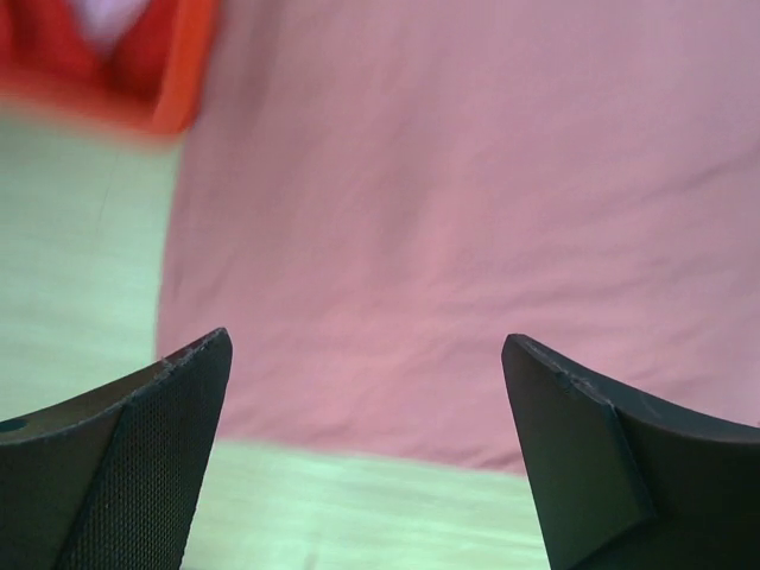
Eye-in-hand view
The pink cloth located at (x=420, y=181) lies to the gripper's right.
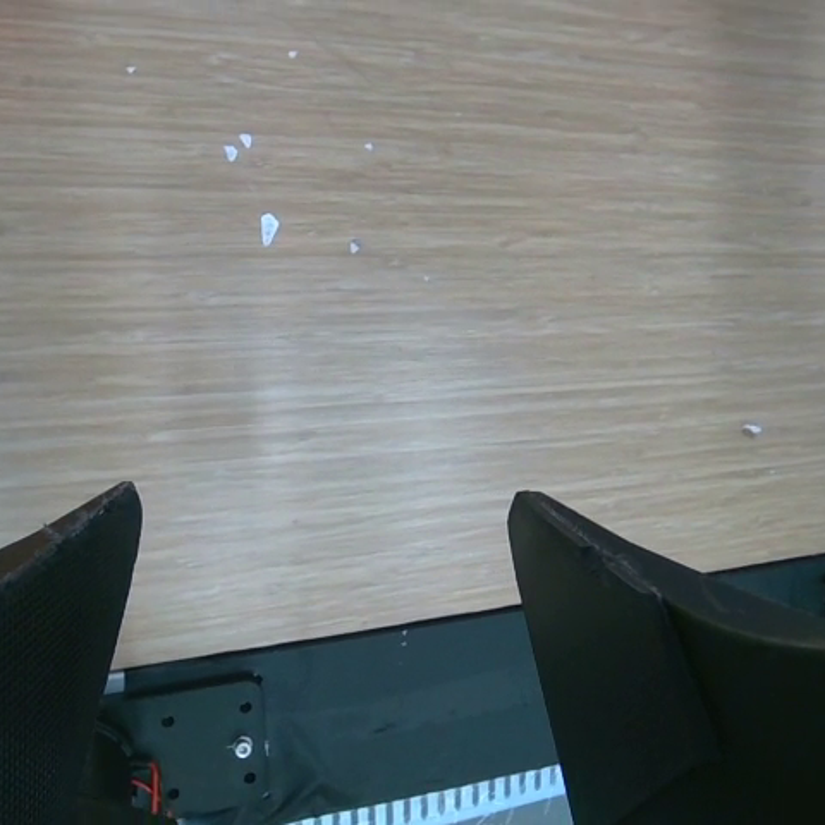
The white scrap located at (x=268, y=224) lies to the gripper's left.
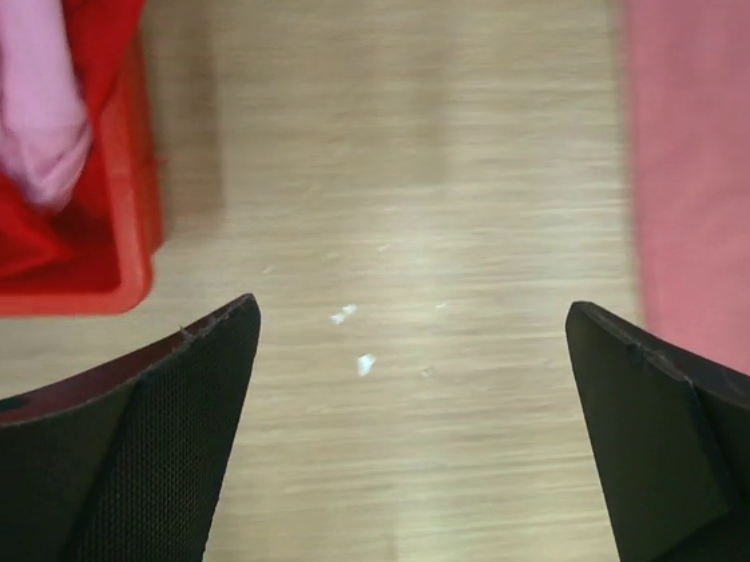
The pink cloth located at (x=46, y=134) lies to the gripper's left.
